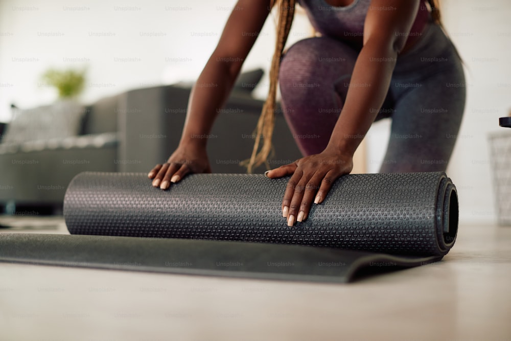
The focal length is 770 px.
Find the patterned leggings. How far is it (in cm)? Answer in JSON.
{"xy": [404, 101], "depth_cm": 156.6}
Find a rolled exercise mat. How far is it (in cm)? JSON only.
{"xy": [260, 215], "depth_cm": 113.8}
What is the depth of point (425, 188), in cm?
109.2
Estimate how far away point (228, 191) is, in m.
1.169
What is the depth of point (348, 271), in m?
0.961
